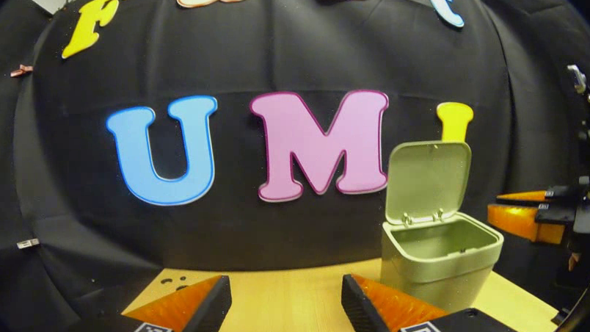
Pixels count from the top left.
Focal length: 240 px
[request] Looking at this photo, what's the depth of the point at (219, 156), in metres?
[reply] 0.568 metres
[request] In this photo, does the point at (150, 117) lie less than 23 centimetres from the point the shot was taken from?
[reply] No
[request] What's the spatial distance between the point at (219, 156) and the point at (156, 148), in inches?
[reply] 6.9 inches
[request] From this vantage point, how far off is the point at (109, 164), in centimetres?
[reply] 52.6 centimetres
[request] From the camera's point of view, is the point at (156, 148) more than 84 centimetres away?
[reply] No
